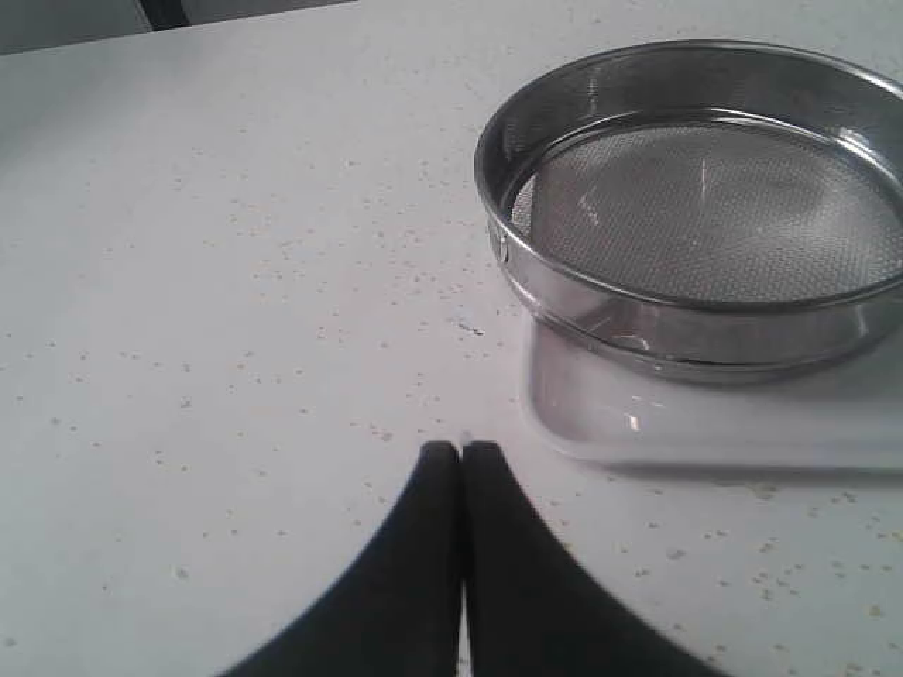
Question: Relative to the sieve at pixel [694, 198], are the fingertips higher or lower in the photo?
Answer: lower

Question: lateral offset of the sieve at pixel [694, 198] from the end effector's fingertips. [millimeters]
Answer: right 119 millimeters

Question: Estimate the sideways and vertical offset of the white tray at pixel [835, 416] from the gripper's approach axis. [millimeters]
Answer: right 144 millimeters and down 60 millimeters

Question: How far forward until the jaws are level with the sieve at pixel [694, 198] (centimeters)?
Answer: 24 centimeters

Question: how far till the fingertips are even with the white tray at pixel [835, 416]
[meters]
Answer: 0.13 meters

